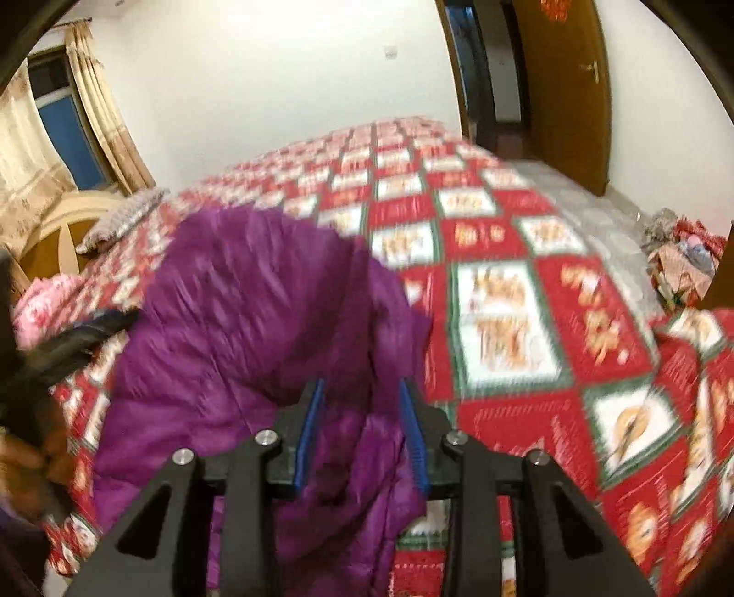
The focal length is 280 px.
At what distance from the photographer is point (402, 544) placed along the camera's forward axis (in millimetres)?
126

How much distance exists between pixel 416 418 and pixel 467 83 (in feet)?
13.330

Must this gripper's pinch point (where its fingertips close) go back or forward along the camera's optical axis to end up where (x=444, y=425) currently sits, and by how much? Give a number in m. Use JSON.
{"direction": "back", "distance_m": 0.050}

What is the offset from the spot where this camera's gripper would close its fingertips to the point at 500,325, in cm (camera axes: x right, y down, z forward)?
(11.8, -2.6, 8.6)

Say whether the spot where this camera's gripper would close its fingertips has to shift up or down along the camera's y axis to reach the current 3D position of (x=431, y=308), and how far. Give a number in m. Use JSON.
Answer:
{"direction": "up", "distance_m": 0.041}

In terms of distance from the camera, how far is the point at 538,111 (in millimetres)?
1625

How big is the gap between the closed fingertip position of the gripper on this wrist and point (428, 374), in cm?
9.1

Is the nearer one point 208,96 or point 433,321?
point 433,321

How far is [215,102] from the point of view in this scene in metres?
1.511

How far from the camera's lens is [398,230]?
35.4cm

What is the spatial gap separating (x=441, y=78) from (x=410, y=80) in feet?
0.797

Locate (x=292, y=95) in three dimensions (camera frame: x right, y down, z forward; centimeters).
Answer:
(-48.4, -161.1, 157.9)

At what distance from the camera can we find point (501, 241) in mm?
291

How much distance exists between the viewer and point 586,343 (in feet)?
0.581

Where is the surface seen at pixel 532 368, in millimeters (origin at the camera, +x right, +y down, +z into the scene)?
(132, 42, 180)

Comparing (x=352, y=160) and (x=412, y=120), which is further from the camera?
(x=412, y=120)

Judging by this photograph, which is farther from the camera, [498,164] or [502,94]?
[502,94]

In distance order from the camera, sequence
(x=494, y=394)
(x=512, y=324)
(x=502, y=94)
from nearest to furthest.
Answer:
(x=494, y=394), (x=512, y=324), (x=502, y=94)

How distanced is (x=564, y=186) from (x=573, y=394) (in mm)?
2204

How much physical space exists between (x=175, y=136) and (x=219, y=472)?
262.0 centimetres

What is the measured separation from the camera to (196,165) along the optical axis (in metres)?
1.843

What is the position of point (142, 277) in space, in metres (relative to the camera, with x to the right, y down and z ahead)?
(-0.538, -0.089, 0.546)

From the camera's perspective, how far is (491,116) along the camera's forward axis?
2795 millimetres

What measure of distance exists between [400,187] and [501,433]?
42.3cm

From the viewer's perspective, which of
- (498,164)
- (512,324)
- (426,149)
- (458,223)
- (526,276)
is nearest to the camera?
(512,324)

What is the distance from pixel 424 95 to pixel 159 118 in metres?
2.154

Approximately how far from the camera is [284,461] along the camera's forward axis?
0.220 feet
